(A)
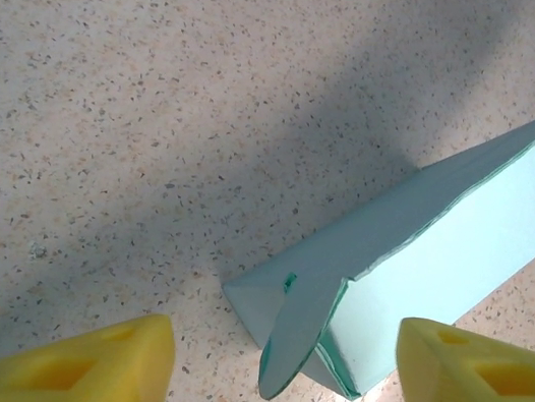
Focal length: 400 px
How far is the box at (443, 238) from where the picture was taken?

13.6 cm.

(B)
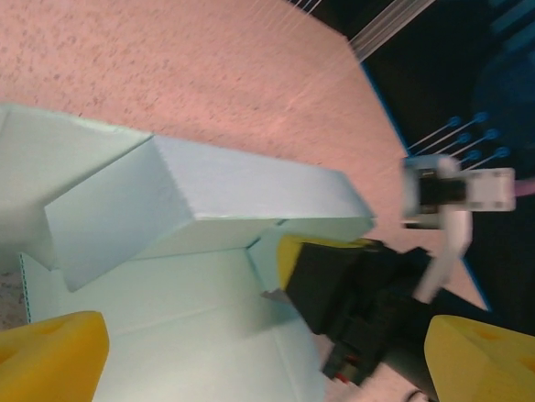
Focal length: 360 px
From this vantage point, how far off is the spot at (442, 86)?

68.8 cm.

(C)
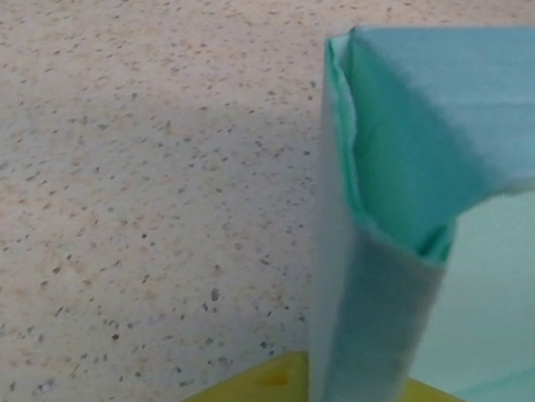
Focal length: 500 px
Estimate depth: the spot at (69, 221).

22.7 cm.

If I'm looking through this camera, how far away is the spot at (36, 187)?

23.5 cm.

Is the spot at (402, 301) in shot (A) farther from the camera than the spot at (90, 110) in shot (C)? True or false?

False.

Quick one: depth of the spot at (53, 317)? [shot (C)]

20.4 cm.

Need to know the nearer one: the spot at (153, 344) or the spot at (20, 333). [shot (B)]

The spot at (20, 333).

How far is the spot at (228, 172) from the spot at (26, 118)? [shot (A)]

11.3 cm.

